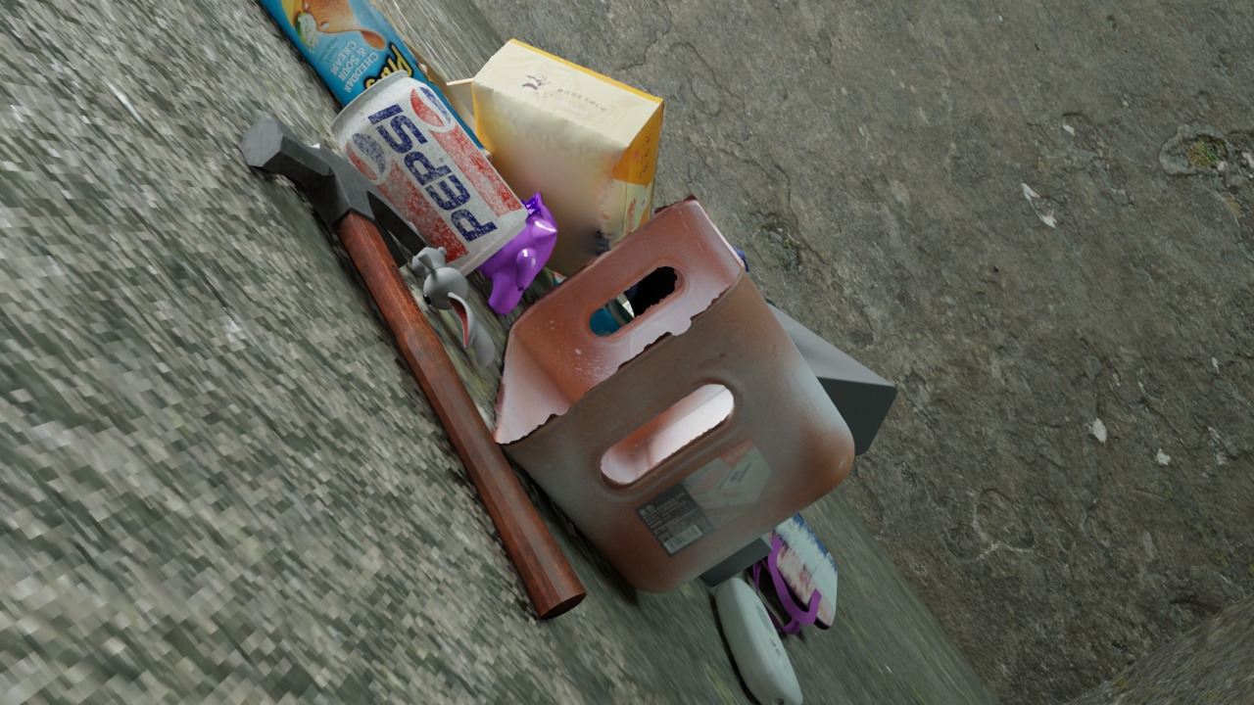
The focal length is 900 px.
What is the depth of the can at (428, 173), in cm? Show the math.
Edges: (361, 94), (500, 248)
Actual size across the view ~ 14.9 cm
Apparent size = sqrt((500 - 361)**2 + (248 - 94)**2) = 207 px
Depth = focal length * actual size / apparent size = 900 * 14.9 / 207 = 64.8 cm
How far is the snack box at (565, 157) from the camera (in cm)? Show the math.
Edges: (565, 60), (565, 276)
Actual size across the view ~ 18.7 cm
Apparent size = 276 - 60 = 216 px
Depth = focal length * actual size / apparent size = 900 * 18.7 / 216 = 77.9 cm
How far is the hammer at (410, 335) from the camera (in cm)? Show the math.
Edges: (274, 120), (584, 600)
Actual size across the view ~ 30.8 cm
Apparent size = sqrt((584 - 274)**2 + (600 - 120)**2) = 571 px
Depth = focal length * actual size / apparent size = 900 * 30.8 / 571 = 48.5 cm
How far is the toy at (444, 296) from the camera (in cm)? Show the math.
Edges: (414, 254), (494, 359)
Actual size across the view ~ 8.6 cm
Apparent size = sqrt((494 - 414)**2 + (359 - 254)**2) = 132 px
Depth = focal length * actual size / apparent size = 900 * 8.6 / 132 = 58.6 cm
